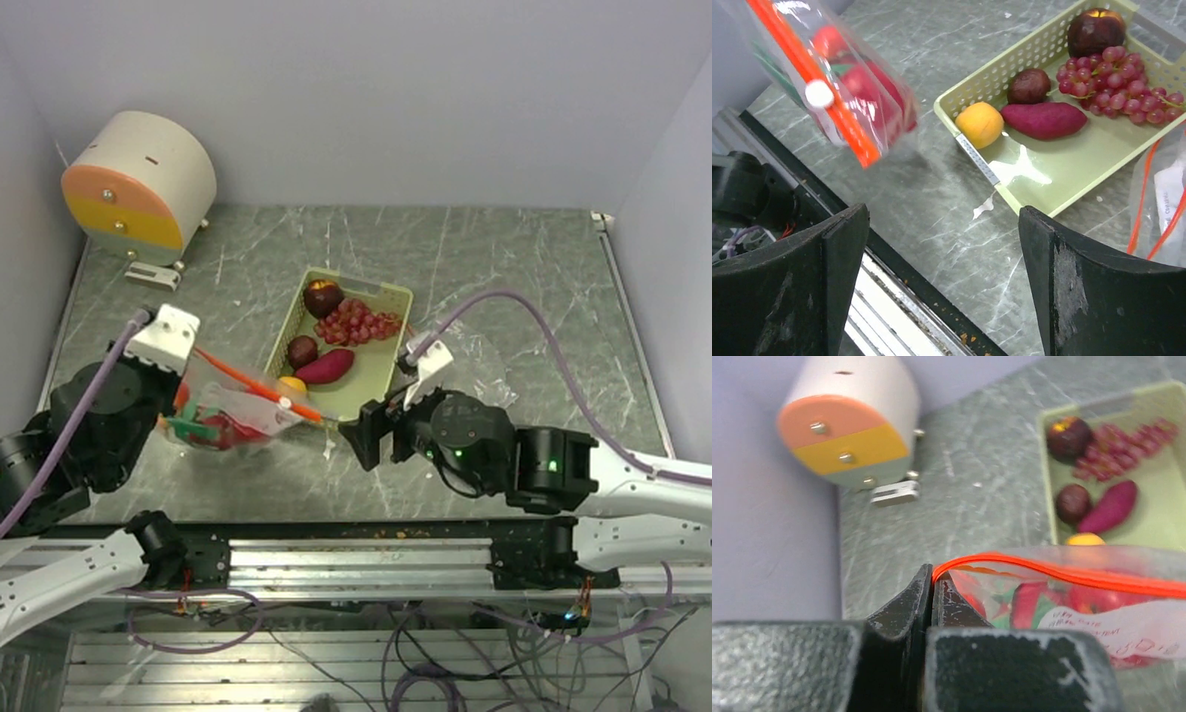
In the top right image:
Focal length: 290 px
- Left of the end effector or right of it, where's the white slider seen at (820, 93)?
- left
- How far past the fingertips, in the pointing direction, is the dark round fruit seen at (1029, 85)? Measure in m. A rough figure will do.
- 0.27 m
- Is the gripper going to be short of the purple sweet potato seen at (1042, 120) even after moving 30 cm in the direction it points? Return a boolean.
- false
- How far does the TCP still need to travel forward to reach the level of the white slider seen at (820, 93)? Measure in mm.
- 64 mm
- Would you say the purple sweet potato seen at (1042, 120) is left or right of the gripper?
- right
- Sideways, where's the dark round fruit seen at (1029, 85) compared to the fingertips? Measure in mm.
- 106 mm to the right
